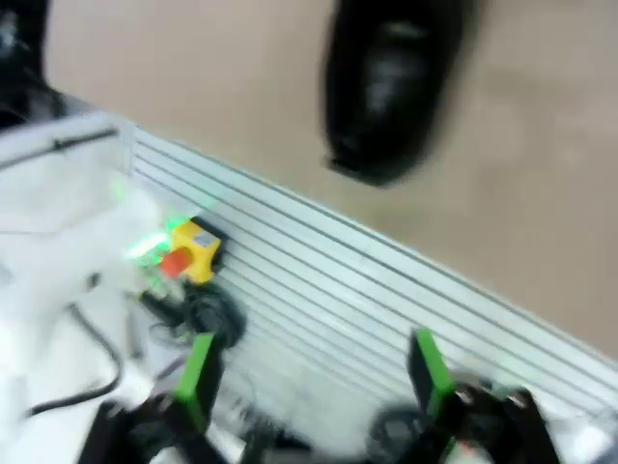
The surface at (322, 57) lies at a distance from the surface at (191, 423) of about 10 in.
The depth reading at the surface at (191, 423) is 4 in.
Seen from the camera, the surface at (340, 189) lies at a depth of 11 in.
